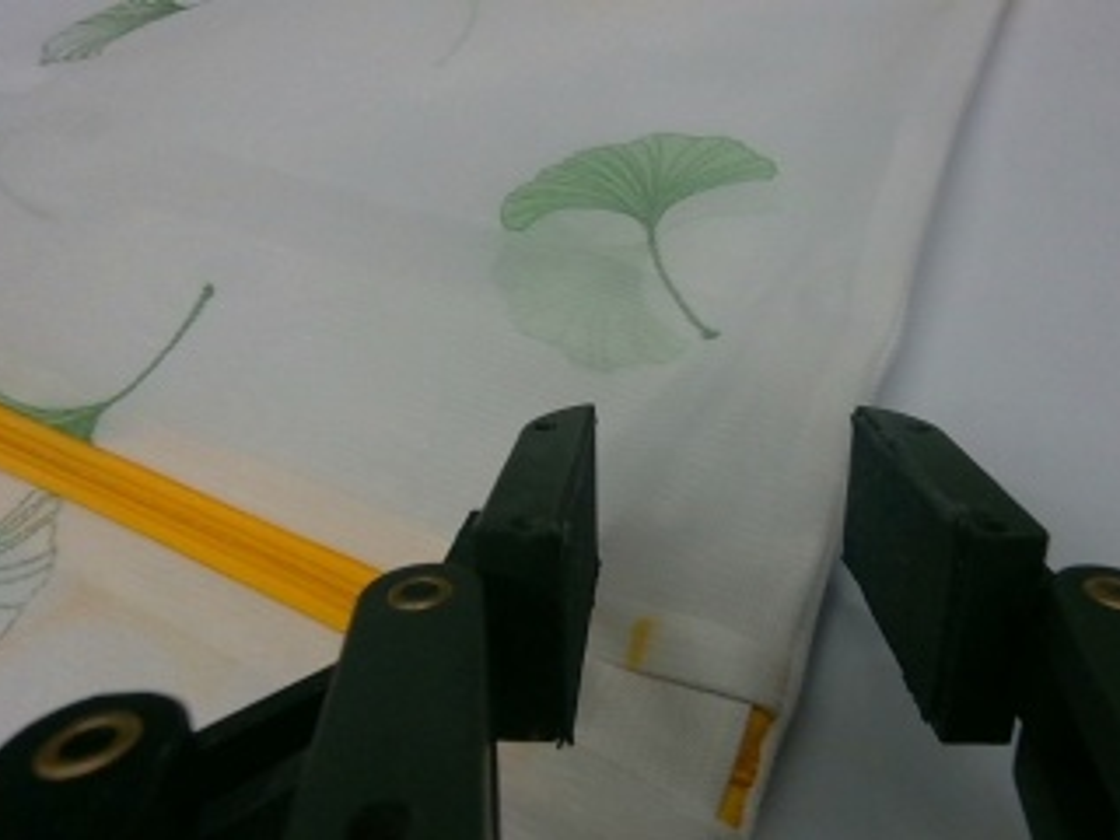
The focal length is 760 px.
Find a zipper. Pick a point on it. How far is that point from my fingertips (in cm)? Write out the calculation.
Where the fingertips would meet: pixel (720, 476), depth ≈ 11.2 cm
Zipper: pixel (134, 502), depth ≈ 13.1 cm
Forward = object depth - fingertip depth = 13.1 - 11.2 = 1.9 cm
Right of the fingertips ≈ -10.0 cm
Down from the fingertips ≈ 0.6 cm
Total distance = √(forward² + right² + down²) = √(1.9² + (-10.0)² + 0.6²) = 10.2 cm
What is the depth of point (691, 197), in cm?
15.9
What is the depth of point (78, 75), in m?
0.20
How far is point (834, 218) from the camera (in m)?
0.15
